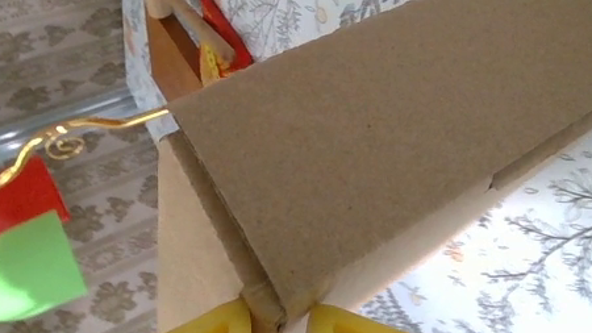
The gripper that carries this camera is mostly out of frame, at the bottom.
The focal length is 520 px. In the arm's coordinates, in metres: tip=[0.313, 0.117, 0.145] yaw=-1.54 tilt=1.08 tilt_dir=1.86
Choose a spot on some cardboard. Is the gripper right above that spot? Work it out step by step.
Cardboard: at (326, 166)
Where the gripper would land: (372, 282)
Gap right in the picture ≈ -0.009 m
Gap up in the picture ≈ 0.026 m
Picture right, in the arm's axes = (cos(yaw), sin(yaw)) = (cos(-1.54), sin(-1.54)) = (0.031, -1.000)
Picture up, in the arm's axes = (-sin(yaw), cos(yaw)) = (1.000, 0.031)
Move = gap right × picture right + gap up × picture up = -0.009 × (0.031, -1.000) + 0.026 × (1.000, 0.031) = (0.026, 0.010) m
Target = tip + move = (0.313, 0.117) + (0.026, 0.010) = (0.339, 0.127) m
Distance to move = √(0.026² + 0.010²) = 0.028 m
Lined up (within 0.02 m)? 0.028 ≥ 0.02, so no
